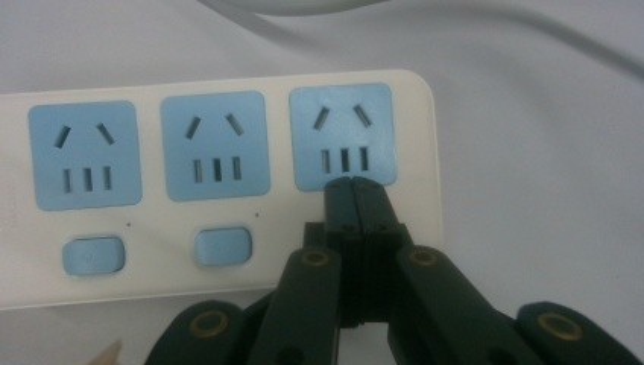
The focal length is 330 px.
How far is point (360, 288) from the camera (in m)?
0.079
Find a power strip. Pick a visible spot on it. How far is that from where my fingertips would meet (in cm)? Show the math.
Where the fingertips would meet: pixel (347, 201), depth: about 11.2 cm
Power strip: pixel (164, 178), depth: about 10.7 cm
Ahead = object depth - fingertip depth = 10.7 - 11.2 = -0.5 cm
Right of the fingertips: about -6.0 cm
Down from the fingertips: about -0.8 cm
Total distance = sqrt(ahead^2 + right^2 + down^2) = sqrt((-0.5)^2 + (-6.0)^2 + (-0.8)^2) = 6.1 cm
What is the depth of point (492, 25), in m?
0.141
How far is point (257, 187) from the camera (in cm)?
10.8
